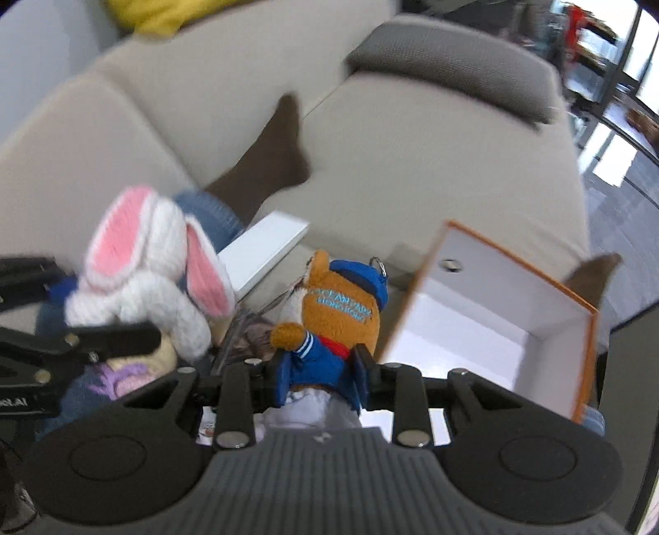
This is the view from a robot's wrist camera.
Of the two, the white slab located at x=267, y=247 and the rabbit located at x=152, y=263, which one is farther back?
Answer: The white slab, by depth.
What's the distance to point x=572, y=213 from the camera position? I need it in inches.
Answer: The depth is 18.3 inches.
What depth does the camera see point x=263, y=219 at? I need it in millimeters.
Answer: It's about 459 millimeters away.
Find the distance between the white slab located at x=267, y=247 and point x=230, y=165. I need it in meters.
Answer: It comes to 0.213 meters.
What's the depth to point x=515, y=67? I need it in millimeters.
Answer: 577 millimeters from the camera.
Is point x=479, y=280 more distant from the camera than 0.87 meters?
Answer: no
